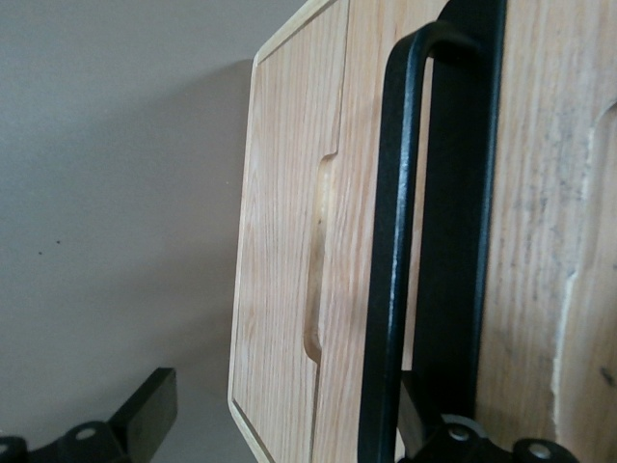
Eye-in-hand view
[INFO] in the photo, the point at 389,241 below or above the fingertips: above
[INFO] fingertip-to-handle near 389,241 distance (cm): 7.4
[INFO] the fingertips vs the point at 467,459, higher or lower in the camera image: higher
